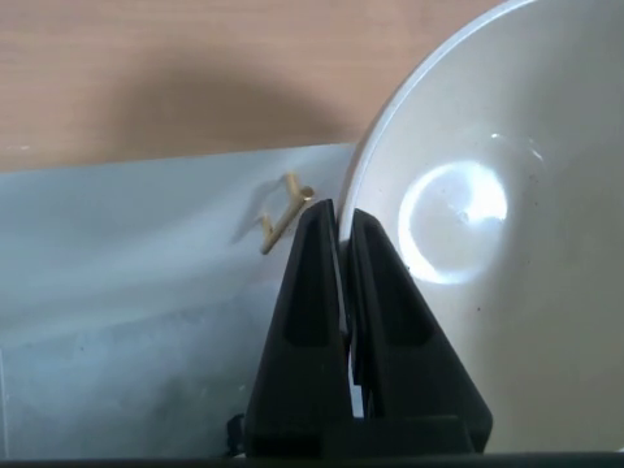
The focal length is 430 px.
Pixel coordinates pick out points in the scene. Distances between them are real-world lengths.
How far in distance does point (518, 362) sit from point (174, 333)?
0.79m

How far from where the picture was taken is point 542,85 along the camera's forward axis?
0.493ft

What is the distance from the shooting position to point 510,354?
0.556 ft

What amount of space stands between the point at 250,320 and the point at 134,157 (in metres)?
0.78

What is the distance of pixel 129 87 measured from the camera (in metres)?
0.18

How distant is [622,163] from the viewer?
16.1cm

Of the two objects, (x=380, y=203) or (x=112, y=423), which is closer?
(x=380, y=203)

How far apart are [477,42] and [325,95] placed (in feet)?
0.34

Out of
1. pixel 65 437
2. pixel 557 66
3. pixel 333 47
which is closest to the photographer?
pixel 557 66

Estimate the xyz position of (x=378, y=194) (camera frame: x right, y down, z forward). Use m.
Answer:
(0.023, -0.014, 0.151)

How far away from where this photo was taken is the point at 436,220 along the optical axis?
0.17 meters

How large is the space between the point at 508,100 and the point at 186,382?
83.0 centimetres

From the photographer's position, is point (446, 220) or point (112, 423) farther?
point (112, 423)

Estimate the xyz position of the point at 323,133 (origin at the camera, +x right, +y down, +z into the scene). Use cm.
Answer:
(0.5, -5.0, 21.1)

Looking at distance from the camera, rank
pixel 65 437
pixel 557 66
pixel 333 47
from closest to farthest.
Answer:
pixel 557 66 < pixel 333 47 < pixel 65 437

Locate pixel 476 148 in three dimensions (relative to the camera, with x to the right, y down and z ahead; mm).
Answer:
(64, -33, 167)

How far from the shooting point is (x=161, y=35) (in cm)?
19.7

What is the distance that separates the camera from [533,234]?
17.8 cm

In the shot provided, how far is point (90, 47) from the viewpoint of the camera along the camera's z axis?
181 millimetres

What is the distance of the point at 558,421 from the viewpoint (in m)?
0.15

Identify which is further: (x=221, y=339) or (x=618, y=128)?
(x=221, y=339)

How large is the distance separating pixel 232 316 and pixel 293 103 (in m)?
0.75

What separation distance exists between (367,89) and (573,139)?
0.11 m
